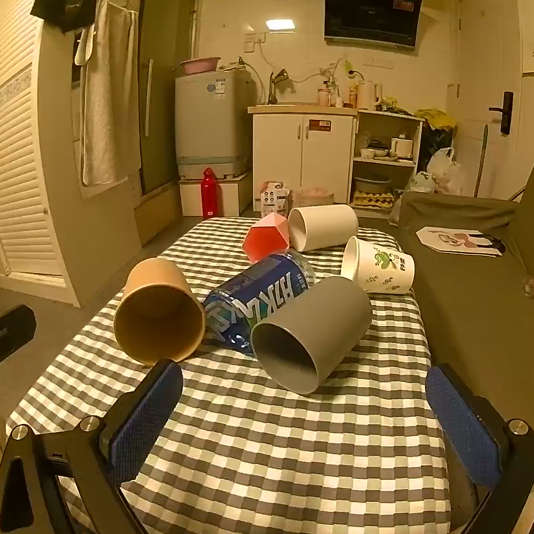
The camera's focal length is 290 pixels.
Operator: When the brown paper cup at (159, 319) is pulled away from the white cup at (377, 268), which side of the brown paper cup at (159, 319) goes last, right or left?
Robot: right
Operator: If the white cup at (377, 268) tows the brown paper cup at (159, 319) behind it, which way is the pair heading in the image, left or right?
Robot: right
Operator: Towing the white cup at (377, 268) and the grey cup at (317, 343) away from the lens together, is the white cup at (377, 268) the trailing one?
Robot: no
